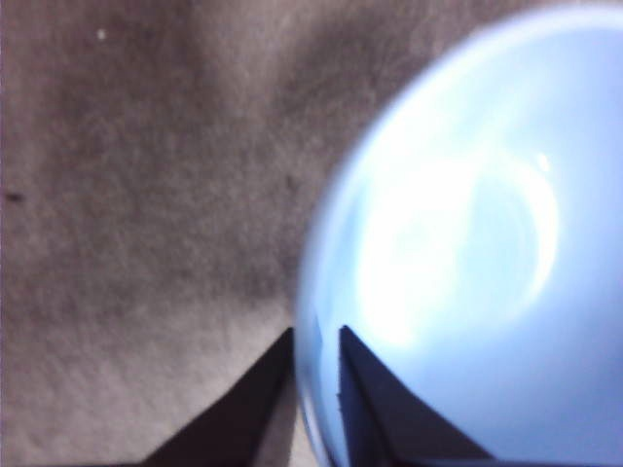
Input: At which pixel can you see a blue bowl, and how far away, in cm?
Output: (466, 244), 14.9 cm
